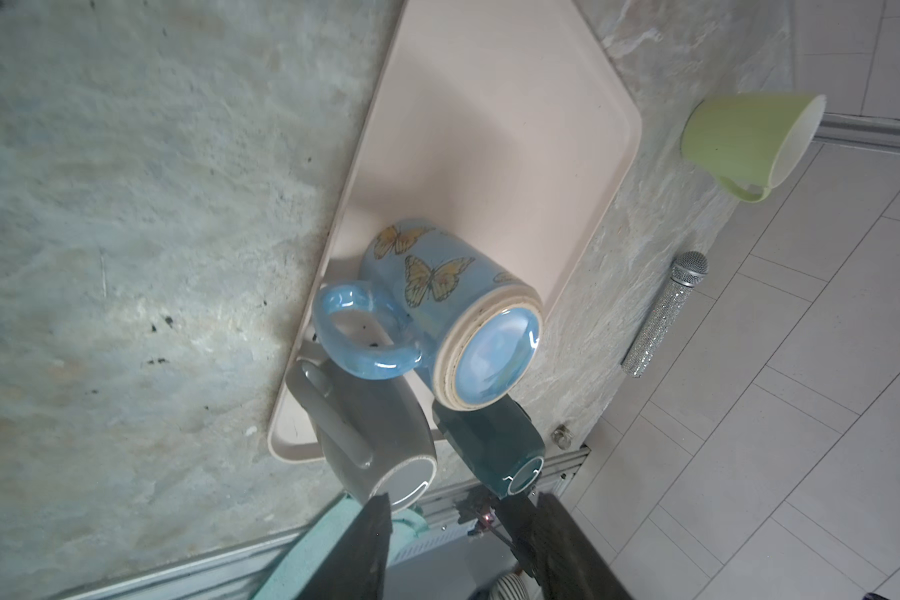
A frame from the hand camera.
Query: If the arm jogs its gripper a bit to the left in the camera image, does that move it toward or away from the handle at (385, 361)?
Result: Toward.
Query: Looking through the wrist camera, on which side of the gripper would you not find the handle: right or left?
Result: Right.
